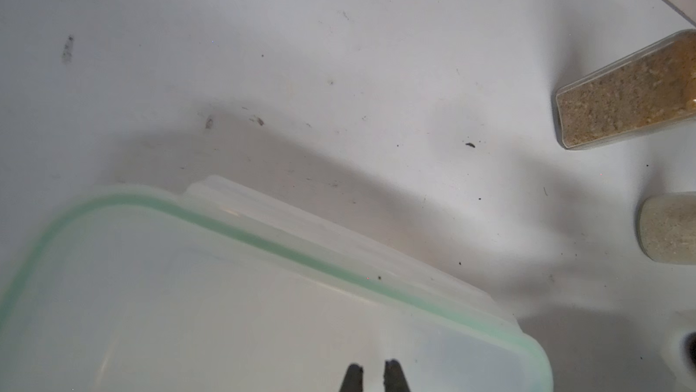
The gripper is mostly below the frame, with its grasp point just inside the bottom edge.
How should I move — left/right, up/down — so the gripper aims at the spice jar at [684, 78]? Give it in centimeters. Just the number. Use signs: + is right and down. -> (19, -7)
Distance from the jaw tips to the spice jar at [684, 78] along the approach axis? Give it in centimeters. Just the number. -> 13
